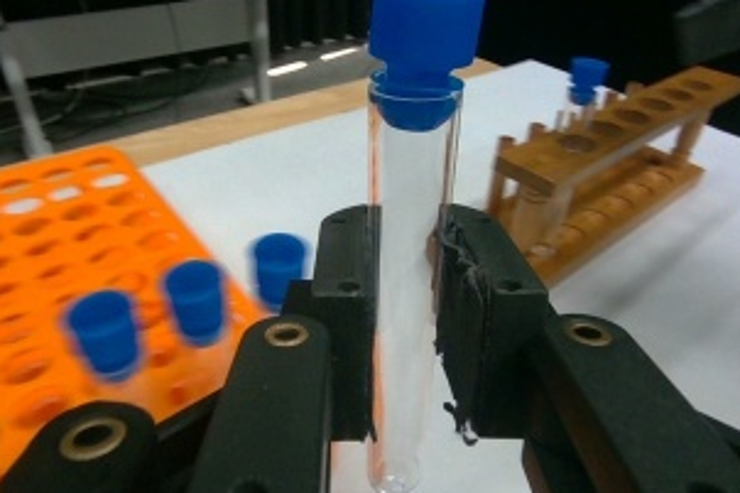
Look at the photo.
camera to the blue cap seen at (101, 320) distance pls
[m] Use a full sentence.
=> From where the picture was taken, the blue cap seen at (101, 320) is about 0.124 m away.
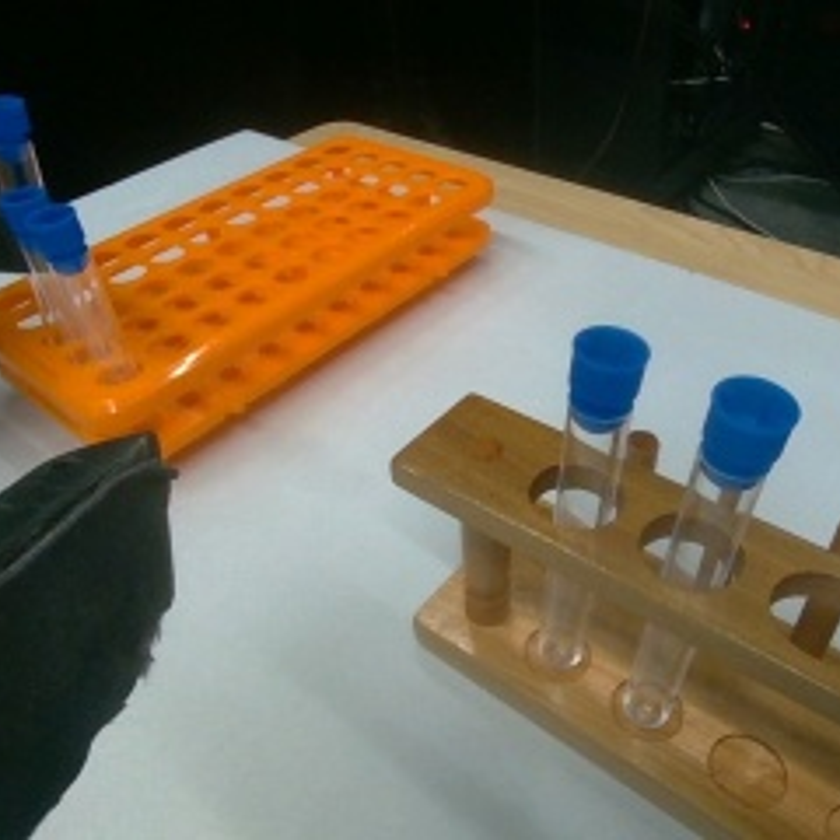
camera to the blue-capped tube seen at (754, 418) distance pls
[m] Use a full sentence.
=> From where the picture was taken, the blue-capped tube seen at (754, 418) is about 0.149 m away.
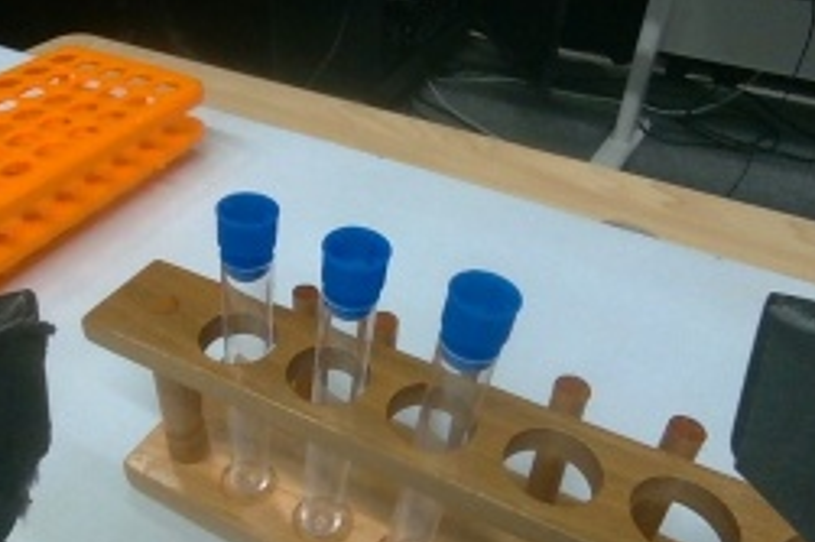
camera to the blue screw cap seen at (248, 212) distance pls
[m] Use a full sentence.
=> From where the picture was taken, the blue screw cap seen at (248, 212) is about 0.186 m away.
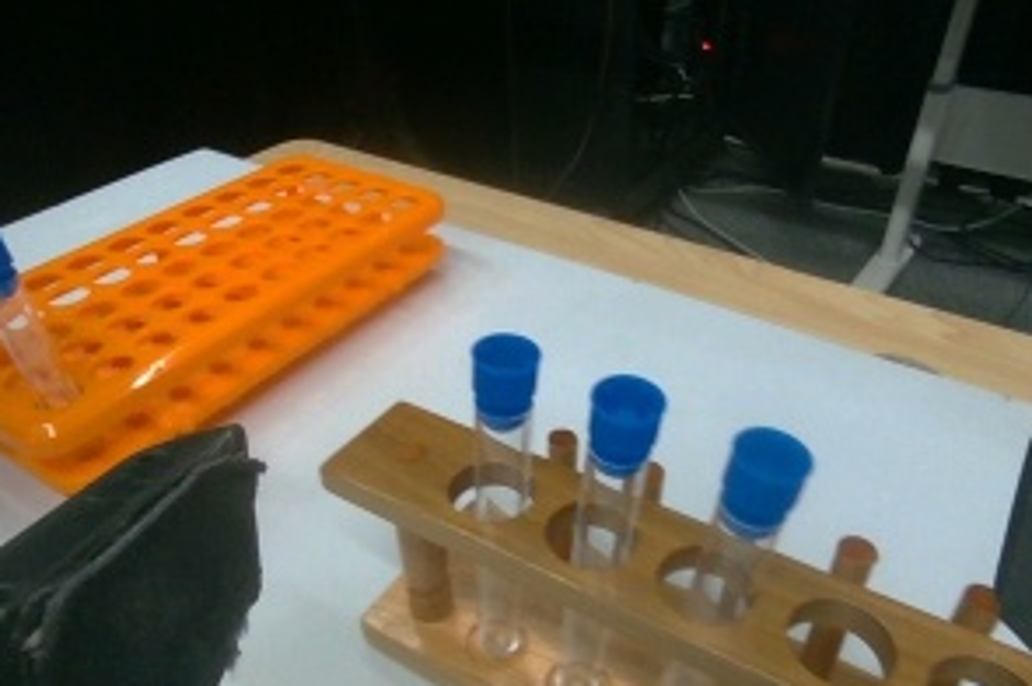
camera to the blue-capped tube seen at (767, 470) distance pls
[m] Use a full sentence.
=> From where the picture was taken, the blue-capped tube seen at (767, 470) is about 0.147 m away.
